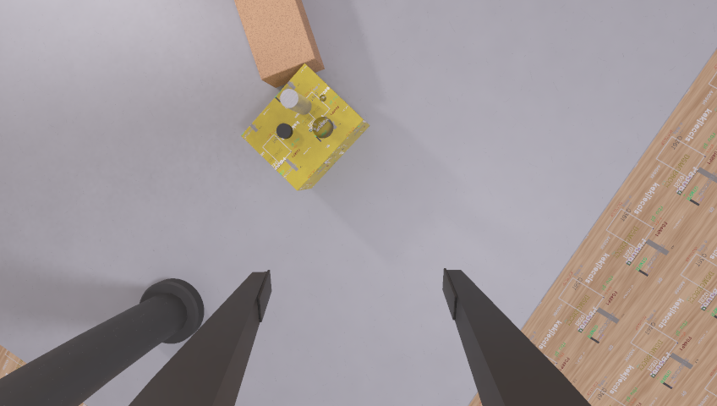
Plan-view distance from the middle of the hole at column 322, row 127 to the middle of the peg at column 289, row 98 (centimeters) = 3.4
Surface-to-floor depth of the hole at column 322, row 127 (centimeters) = 2.6
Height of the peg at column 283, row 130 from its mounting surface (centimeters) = 0.9
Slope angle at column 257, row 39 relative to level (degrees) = 0
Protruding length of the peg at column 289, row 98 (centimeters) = 6.0
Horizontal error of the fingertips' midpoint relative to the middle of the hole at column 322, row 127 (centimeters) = 12.7
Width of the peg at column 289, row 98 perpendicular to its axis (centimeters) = 2.0
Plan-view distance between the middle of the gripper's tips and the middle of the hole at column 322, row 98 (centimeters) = 15.2
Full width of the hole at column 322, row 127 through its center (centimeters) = 2.5
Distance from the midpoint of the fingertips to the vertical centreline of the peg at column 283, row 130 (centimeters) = 16.0
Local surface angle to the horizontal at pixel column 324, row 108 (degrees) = 0
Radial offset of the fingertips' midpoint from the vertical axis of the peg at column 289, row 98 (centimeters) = 16.0
